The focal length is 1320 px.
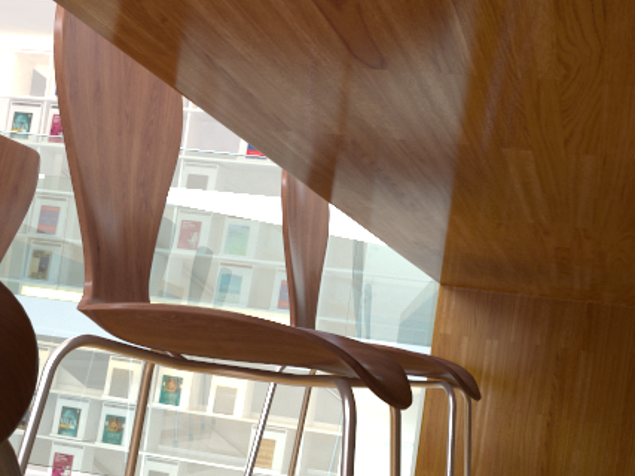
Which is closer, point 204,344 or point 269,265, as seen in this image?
point 204,344

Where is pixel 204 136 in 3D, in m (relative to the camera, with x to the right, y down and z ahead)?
(-0.98, -0.88, 11.47)

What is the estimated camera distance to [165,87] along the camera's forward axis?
1.55 meters

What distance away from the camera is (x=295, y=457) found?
2.49 m

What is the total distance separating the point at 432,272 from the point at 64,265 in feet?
3.05

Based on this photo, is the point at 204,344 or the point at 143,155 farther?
the point at 143,155

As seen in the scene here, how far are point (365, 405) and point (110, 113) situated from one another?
163cm

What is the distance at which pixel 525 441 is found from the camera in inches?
110

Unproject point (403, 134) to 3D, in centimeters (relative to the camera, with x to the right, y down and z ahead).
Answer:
(7, -8, 107)

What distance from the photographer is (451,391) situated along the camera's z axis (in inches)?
83.9

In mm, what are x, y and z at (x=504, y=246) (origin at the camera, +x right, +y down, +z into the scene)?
(256, 13, 1867)

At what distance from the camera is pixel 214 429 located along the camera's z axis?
295 cm

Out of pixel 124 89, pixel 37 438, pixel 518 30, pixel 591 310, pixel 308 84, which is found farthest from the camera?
pixel 37 438

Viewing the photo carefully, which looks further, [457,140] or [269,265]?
[269,265]

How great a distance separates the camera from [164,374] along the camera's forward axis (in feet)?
9.75

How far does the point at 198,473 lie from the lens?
9.65 ft

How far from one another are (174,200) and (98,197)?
5.54ft

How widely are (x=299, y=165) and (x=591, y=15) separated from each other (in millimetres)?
658

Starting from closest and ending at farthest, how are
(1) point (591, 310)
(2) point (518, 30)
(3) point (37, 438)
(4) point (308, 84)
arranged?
(2) point (518, 30)
(4) point (308, 84)
(1) point (591, 310)
(3) point (37, 438)

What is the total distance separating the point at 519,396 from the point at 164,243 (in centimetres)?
86

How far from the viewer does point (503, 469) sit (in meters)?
2.80

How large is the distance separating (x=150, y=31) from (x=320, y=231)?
5.53 ft

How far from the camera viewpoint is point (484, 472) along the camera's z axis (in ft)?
9.20
